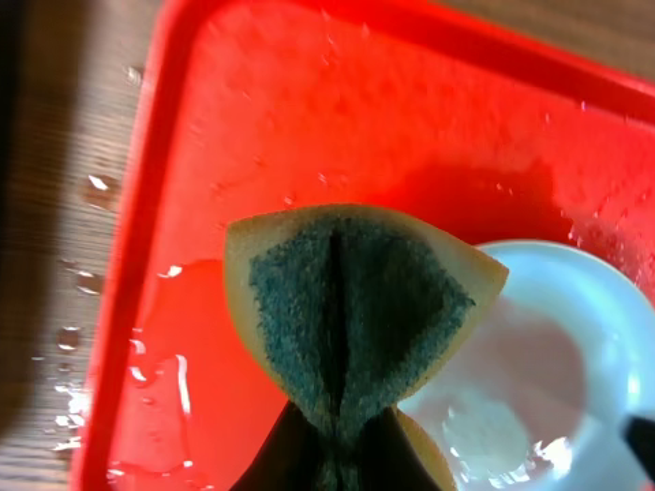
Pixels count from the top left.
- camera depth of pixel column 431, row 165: 0.222 metres
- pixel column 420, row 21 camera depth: 0.202 metres
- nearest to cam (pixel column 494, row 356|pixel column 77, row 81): pixel column 77, row 81
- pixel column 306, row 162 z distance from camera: 0.215 metres
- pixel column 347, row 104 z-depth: 0.213 metres
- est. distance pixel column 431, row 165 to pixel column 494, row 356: 0.108 metres
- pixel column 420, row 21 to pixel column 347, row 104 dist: 0.050 metres
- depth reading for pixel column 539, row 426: 0.246 metres
